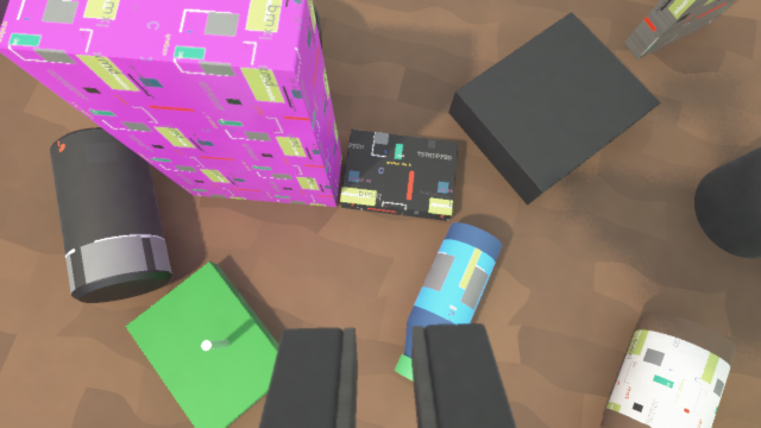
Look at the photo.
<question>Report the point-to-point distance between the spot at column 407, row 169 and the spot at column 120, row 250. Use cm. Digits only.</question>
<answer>22.2</answer>
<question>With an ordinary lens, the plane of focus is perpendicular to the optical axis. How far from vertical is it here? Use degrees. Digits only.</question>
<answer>76</answer>
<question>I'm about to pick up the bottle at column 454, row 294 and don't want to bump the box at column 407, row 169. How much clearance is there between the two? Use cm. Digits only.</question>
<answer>0.7</answer>
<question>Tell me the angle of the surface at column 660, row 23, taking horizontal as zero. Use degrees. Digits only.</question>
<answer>90</answer>
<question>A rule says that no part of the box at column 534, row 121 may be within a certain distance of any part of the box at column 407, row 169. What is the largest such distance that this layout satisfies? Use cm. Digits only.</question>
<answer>1.9</answer>
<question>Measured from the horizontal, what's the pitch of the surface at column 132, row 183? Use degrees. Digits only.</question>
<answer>57</answer>
